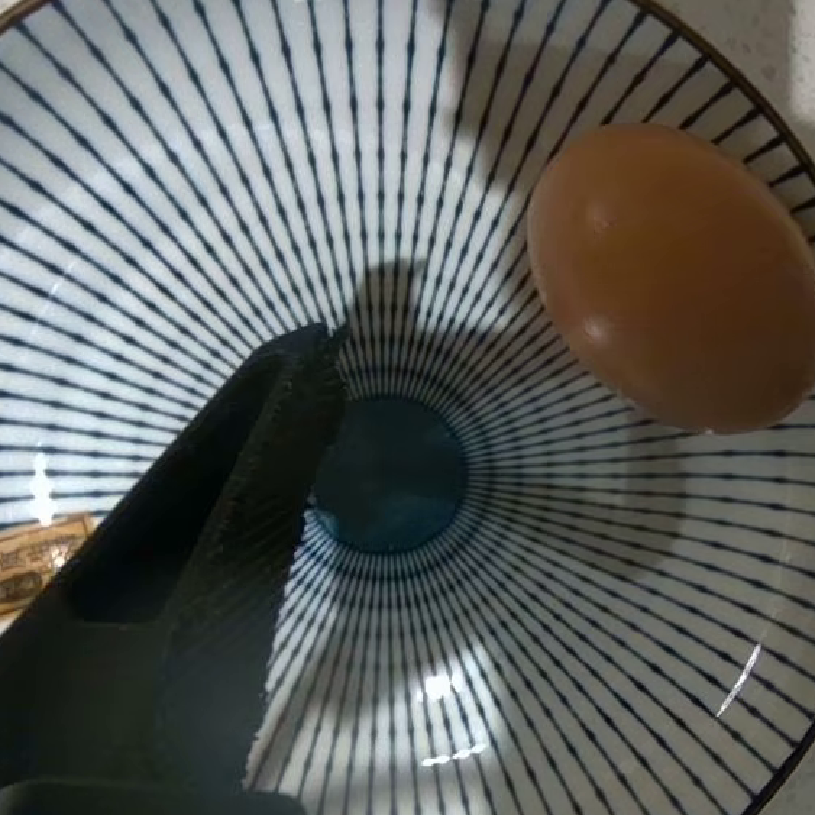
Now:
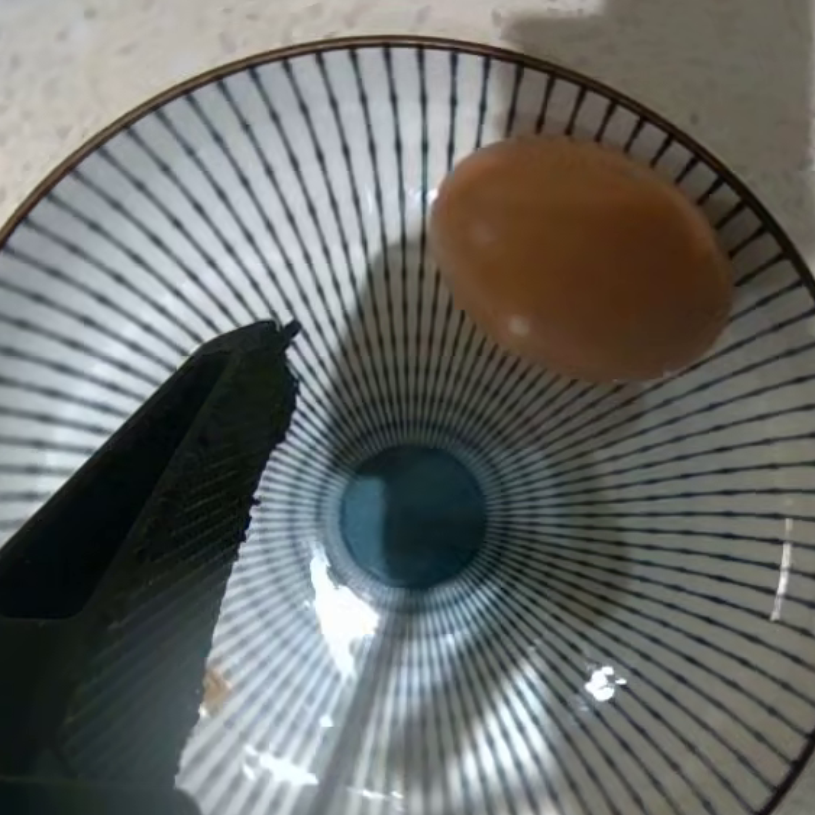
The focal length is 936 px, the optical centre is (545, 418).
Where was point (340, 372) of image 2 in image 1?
[368, 292]
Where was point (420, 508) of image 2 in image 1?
[397, 473]
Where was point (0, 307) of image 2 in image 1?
[20, 67]
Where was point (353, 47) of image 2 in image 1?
out of view
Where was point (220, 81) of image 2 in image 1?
out of view
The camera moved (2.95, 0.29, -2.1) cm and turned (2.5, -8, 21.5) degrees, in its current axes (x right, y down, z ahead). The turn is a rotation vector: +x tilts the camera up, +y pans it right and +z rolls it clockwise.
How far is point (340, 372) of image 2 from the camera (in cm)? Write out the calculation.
In image 1: (368, 292)
Lens distortion: small
Without the rotation = (368, 292) rotated by (-2.5, 8, -21.5) degrees = (473, 382)
Parallax in x = 473 - 340 = 133 px
Pixels from centre = 473 - 545 = -72 px
Depth = (focal length × move right - pixels from centre × move ahead) / parallax = (936 × 2.95 - (-72) × (-2.1)) / 133 = (2761.2 - 151.2) / 133 = 2610 / 133 = 19.6 cm
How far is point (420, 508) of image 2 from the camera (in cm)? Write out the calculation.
In image 1: (397, 473)
Lens distortion: small
Without the rotation = (397, 473) rotated by (-2.5, 8, -21.5) degrees = (563, 538)
Parallax in x = 563 - 420 = 143 px
Pixels from centre = 563 - 545 = 18 px
Depth = (focal length × move right - pixels from centre × move ahead) / parallax = (936 × 2.95 - 18 × (-2.1)) / 143 = (2761.2 - (-37.8)) / 143 = 2799 / 143 = 19.6 cm
